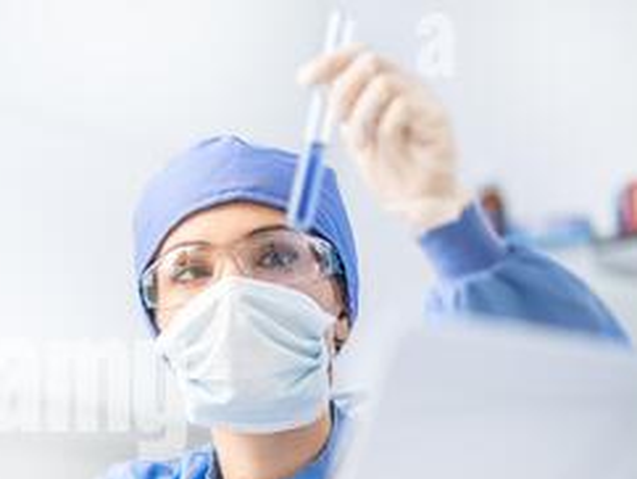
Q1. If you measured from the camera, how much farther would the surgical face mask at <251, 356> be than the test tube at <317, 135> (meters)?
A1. 0.31 m

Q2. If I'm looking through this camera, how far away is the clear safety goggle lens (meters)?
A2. 2.15 m

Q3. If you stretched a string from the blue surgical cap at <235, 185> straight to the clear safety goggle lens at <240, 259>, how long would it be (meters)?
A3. 0.07 m

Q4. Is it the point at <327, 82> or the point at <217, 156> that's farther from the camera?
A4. the point at <217, 156>

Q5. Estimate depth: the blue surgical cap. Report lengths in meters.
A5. 2.17 m

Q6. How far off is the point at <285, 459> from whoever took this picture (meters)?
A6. 2.12 m

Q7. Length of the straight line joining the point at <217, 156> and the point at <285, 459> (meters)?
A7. 0.27 m

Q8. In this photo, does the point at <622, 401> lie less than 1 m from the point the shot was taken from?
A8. no

